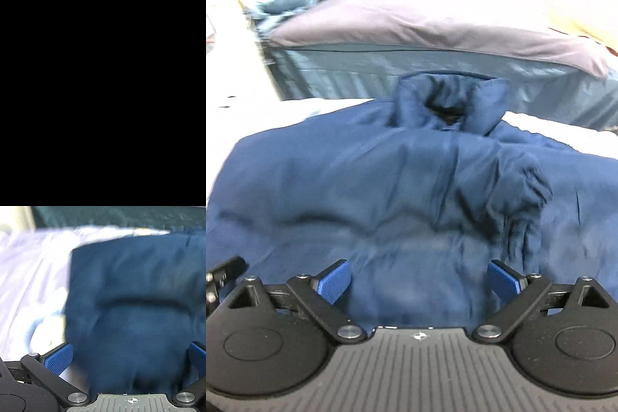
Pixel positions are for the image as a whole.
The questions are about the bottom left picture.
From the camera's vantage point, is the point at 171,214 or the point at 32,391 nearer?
the point at 32,391

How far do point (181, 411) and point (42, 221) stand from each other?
1085 mm

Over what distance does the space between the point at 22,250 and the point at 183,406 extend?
1.259 feet

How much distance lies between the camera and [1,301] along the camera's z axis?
0.277 m

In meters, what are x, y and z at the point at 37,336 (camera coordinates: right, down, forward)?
(-0.087, 0.038, 0.237)

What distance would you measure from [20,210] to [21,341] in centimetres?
56.3

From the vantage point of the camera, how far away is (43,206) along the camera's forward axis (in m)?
0.869

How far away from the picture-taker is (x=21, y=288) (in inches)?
11.39

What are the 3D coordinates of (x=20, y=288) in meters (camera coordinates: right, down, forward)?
(-0.139, -0.032, 0.290)

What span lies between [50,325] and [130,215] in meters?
0.728

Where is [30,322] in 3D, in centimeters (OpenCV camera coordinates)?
(-10.3, 2.0, 25.1)

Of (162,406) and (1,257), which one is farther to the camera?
(1,257)

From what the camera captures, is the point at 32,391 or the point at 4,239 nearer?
the point at 32,391

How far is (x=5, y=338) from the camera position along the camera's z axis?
238 millimetres

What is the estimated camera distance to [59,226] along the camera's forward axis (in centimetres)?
94.5

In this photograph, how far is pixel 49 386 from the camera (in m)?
0.073

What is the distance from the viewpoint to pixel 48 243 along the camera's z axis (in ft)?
1.155

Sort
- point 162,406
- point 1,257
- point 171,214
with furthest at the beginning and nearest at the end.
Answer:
point 171,214
point 1,257
point 162,406

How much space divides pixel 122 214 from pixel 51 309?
70.6 cm

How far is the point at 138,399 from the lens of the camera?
62mm

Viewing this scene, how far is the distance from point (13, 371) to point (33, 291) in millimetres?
212

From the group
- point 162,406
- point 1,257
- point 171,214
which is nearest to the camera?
point 162,406

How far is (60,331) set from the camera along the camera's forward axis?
0.239 meters
